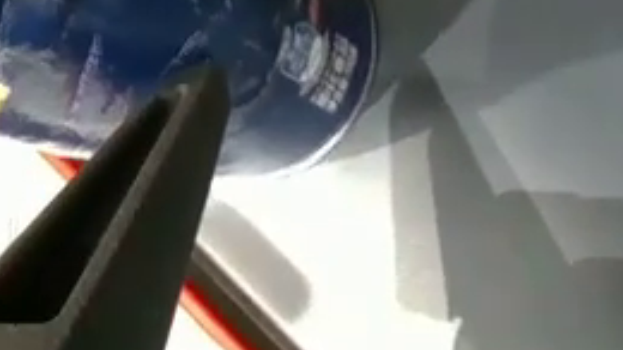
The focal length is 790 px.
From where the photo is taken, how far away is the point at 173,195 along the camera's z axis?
10.7cm

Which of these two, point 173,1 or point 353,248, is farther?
point 353,248

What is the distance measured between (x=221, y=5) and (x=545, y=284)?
108 millimetres

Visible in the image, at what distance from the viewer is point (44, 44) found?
105mm

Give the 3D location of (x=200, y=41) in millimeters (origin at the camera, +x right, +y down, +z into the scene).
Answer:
(-17, -21, 129)

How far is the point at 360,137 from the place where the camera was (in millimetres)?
214

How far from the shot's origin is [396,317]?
0.665 ft

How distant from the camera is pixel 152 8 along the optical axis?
0.116 m

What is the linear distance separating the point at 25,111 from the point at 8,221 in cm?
18.0

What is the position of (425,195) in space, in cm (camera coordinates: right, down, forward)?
(3.0, 0.5, 20.4)

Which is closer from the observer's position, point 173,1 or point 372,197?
point 173,1

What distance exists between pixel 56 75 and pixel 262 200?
114mm

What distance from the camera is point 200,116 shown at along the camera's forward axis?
0.391 feet

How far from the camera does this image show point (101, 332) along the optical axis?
8.9 centimetres

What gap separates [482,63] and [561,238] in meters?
0.051

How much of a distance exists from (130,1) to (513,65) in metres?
0.119

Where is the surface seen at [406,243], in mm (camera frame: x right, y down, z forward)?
(25, 18, 204)

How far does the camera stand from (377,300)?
0.205m

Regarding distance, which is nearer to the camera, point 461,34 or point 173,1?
point 173,1

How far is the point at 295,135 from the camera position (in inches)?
7.32

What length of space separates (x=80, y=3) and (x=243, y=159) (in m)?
0.079
